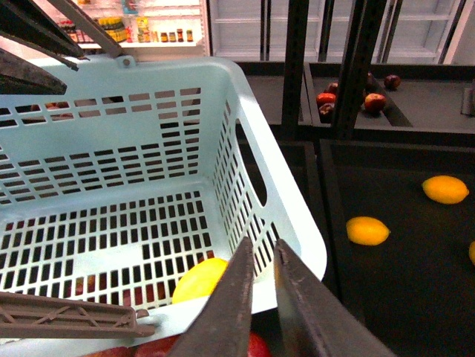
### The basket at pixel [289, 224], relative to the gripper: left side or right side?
I'd say right.

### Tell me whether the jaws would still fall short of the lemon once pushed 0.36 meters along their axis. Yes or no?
no

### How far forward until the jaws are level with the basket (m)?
About 0.098 meters along the axis.

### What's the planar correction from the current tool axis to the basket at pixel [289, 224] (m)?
The sideways and vertical offset from the gripper's axis to the basket at pixel [289, 224] is 0.030 meters to the right and 0.067 meters down.

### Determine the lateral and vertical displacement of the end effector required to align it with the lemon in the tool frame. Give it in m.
0.050 meters to the left and 0.179 meters down, roughly.

